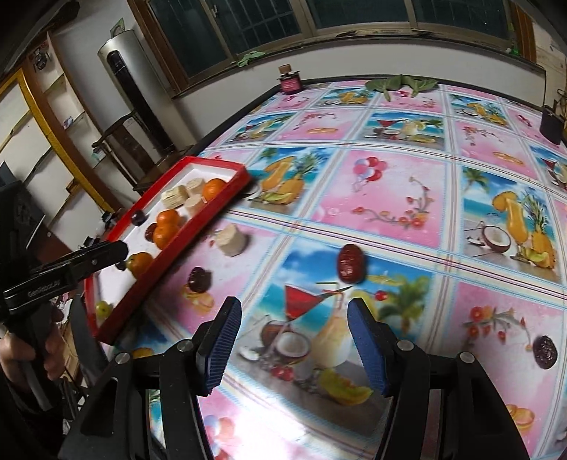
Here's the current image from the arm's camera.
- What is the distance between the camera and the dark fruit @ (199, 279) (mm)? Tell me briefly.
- Approximately 203 mm.
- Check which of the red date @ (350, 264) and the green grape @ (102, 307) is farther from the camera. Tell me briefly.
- The green grape, by depth.
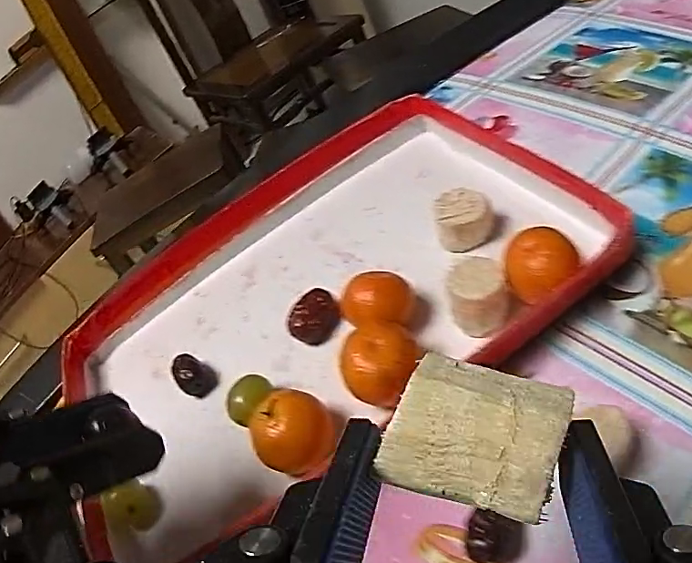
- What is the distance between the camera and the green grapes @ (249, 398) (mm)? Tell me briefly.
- Approximately 256 mm.
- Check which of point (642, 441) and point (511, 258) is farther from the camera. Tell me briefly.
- Point (511, 258), by depth.
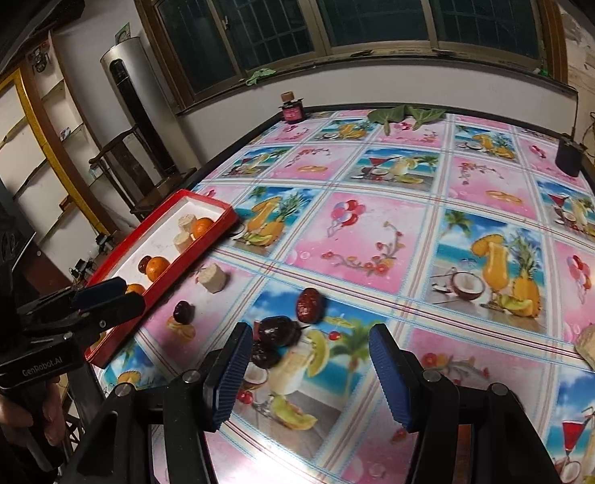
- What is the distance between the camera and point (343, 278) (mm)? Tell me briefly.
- Approximately 225 mm.
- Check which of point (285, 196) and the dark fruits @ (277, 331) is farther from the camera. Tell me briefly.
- Point (285, 196), by depth.
